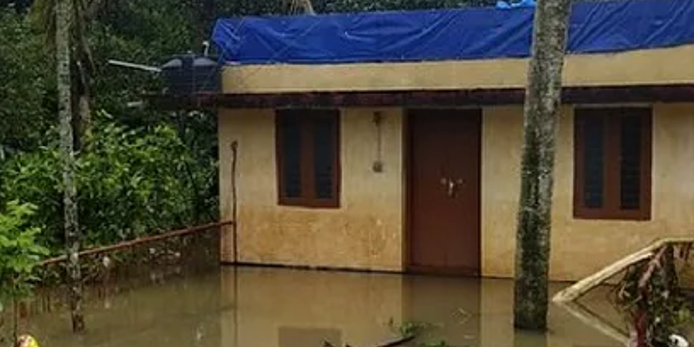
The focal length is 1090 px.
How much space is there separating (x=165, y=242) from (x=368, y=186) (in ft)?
9.82

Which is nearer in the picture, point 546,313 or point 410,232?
point 546,313

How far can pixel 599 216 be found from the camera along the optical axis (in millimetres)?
14215

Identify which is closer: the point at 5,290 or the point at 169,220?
the point at 5,290

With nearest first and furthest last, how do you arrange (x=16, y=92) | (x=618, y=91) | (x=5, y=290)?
(x=5, y=290)
(x=618, y=91)
(x=16, y=92)

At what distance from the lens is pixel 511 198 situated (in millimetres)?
14833

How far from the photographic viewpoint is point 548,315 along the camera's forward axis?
11897 millimetres

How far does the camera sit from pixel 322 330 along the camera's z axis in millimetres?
11658

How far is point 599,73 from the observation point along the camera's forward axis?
1419cm

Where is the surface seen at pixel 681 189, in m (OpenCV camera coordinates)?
(4.25, 0.21, 13.86)

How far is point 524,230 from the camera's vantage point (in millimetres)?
11306

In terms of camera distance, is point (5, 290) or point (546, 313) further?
point (546, 313)

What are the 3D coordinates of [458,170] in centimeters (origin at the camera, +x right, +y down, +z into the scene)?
(157, -3, 1537)

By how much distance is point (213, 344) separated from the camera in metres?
11.0

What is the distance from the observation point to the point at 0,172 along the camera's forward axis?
14.2 metres

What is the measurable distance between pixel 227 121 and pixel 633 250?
6372 millimetres

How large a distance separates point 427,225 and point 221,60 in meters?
4.03

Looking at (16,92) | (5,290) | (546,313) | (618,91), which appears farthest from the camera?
(16,92)

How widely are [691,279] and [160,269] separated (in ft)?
23.1

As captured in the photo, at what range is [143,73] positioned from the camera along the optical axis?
2221cm

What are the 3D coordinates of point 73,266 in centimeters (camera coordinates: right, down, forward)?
(-288, 98, 1144)

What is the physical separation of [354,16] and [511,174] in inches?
128

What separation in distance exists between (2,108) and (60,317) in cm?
483
